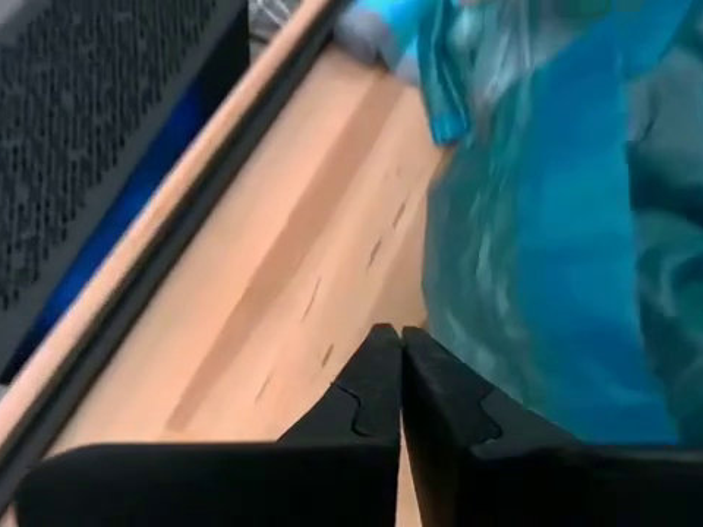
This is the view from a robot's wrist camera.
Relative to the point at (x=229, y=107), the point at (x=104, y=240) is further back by 15.6 centimetres.
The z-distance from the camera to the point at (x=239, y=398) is 32.3 centimetres.
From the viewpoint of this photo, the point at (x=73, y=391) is 30.0 centimetres away.
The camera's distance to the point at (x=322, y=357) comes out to 34.2 centimetres.
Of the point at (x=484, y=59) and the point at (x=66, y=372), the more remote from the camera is the point at (x=484, y=59).
